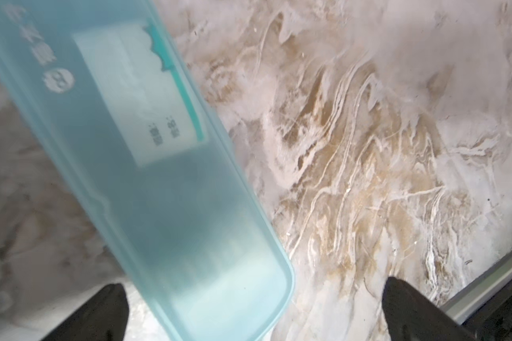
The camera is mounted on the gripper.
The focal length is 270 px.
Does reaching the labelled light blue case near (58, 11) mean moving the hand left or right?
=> left
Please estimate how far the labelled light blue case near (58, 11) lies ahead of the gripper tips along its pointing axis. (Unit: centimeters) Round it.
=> 7 centimetres
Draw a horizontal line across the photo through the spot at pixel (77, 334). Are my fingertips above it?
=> yes
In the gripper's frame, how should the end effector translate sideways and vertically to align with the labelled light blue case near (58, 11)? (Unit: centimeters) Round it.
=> 9 centimetres left / 8 centimetres up
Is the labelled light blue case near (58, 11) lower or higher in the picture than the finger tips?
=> higher
